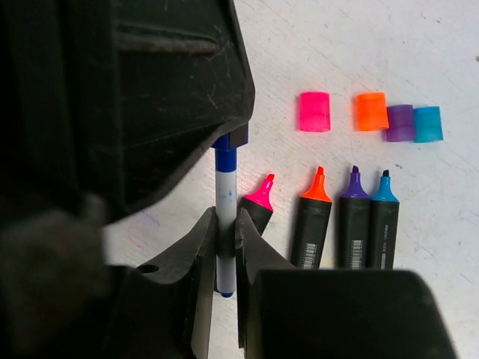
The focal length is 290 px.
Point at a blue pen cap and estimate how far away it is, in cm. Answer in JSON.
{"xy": [428, 125], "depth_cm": 25.5}
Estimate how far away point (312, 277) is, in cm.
3.4
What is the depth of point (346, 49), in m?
0.26
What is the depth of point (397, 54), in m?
0.27
